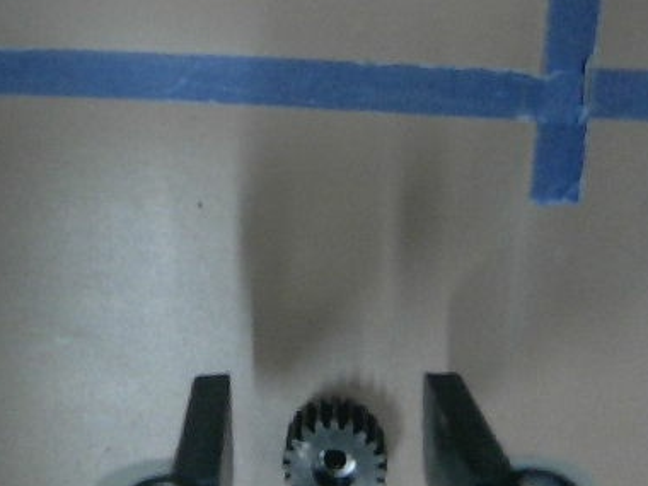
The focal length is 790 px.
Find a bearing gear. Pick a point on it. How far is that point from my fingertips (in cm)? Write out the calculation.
Where the fingertips would meet: at (326, 422), depth ≈ 16.0 cm
Bearing gear: at (335, 456), depth ≈ 16.9 cm
Forward = object depth - fingertip depth = 16.9 - 16.0 = 0.9 cm
Right of the fingertips ≈ 0.3 cm
Down from the fingertips ≈ 1.0 cm
Total distance = √(forward² + right² + down²) = √(0.9² + 0.3² + 1.0²) = 1.4 cm
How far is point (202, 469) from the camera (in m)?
0.121
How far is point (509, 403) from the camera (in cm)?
16.9
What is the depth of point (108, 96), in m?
0.168
